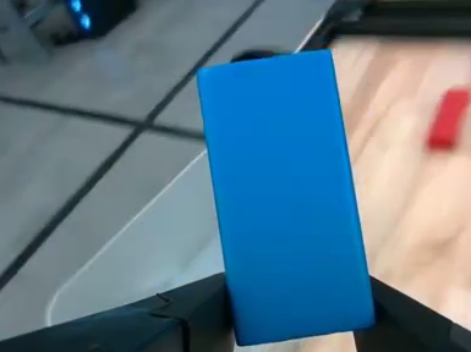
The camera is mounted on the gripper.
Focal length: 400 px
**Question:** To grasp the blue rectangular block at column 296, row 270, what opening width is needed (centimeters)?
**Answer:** About 2.9 centimeters.

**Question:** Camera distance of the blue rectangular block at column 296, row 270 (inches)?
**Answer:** About 3.3 inches.

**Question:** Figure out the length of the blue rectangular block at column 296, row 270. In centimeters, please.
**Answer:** About 5.9 centimeters.

